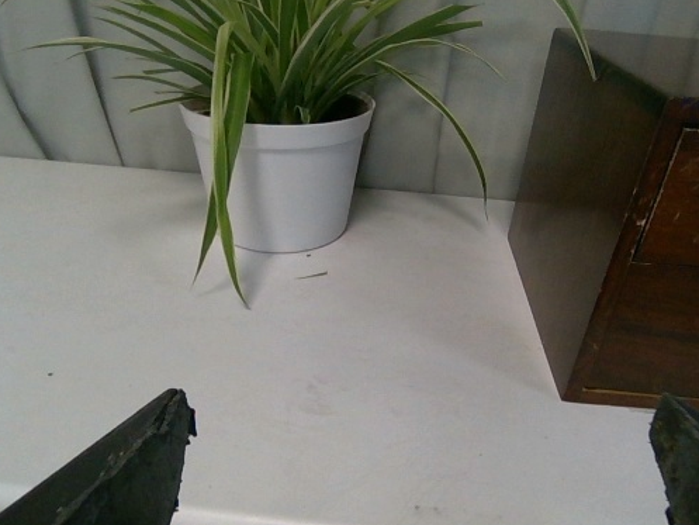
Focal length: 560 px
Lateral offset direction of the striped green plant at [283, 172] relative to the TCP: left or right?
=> Left.
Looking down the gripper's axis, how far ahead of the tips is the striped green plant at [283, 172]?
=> Around 41.1 cm.
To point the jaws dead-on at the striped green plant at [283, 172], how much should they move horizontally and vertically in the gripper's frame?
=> 8.0 cm to the left, then 7.9 cm down.
